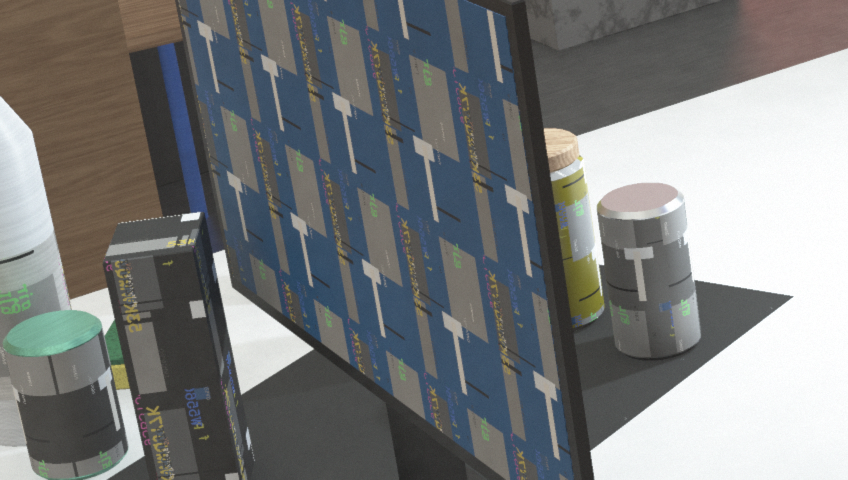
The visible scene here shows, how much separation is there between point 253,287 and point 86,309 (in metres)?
0.417

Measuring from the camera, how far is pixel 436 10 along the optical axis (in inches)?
54.42

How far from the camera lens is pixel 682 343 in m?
1.922

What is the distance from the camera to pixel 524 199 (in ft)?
4.440

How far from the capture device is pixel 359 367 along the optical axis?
1.667 metres

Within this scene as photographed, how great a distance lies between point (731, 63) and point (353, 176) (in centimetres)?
316.7

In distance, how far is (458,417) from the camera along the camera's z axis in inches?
60.43

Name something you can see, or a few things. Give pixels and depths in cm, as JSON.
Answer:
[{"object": "can", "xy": [66, 395], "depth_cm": 186.1}]

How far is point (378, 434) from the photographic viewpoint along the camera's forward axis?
6.181ft

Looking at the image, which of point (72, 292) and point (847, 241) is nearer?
point (847, 241)

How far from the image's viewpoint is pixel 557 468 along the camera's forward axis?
1.423 metres

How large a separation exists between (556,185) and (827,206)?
31.8 centimetres

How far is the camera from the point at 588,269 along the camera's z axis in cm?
198.4

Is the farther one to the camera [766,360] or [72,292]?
[72,292]

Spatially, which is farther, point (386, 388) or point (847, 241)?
point (847, 241)

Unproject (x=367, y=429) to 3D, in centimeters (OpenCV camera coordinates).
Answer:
(-4.2, 14.1, 189.5)

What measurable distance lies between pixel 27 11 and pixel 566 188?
1.454 meters

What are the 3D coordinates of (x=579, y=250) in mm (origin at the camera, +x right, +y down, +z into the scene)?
(120, 8, 1973)
